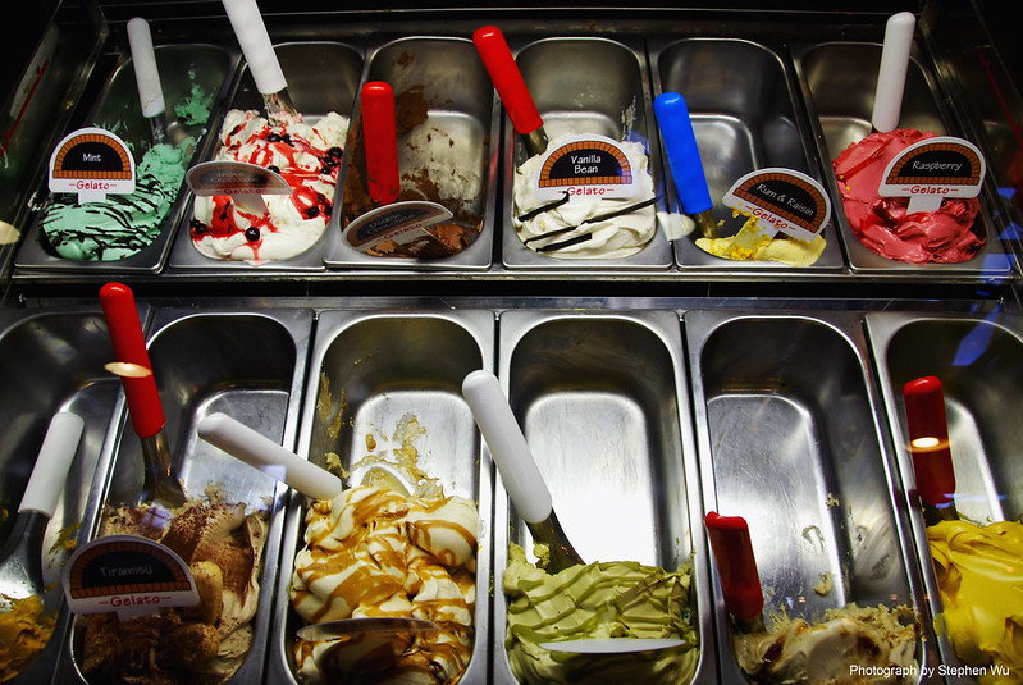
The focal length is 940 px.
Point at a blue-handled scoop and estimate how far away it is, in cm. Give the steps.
Pixel: (685, 160)
Endpoints: (665, 92), (708, 237)
Apparent size = √((708 - 665)² + (237 - 92)²) = 151 px
Actual size ≈ 14.3 cm
Distance = focal length · actual size / apparent size = 940 · 14.3 / 151 = 89.0 cm
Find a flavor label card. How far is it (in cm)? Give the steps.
Pixel: (127, 578)
Endpoints: (64, 575), (193, 580)
Apparent size = √((193 - 64)² + (580 - 575)²) = 129 px
Actual size ≈ 9.2 cm
Distance = focal length · actual size / apparent size = 940 · 9.2 / 129 = 67.0 cm
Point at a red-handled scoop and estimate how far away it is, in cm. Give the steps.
Pixel: (141, 393)
Endpoints: (113, 283), (169, 506)
Apparent size = √((169 - 113)² + (506 - 283)²) = 230 px
Actual size ≈ 18.2 cm
Distance = focal length · actual size / apparent size = 940 · 18.2 / 230 = 74.4 cm
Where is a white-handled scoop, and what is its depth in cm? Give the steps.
Pixel: (516, 465)
Endpoints: (473, 373), (565, 567)
Apparent size = √((565 - 473)² + (567 - 373)²) = 215 px
Actual size ≈ 15.8 cm
Distance = focal length · actual size / apparent size = 940 · 15.8 / 215 = 69.1 cm
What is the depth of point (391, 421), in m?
0.908
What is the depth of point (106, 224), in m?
0.895
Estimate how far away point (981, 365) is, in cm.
85.8
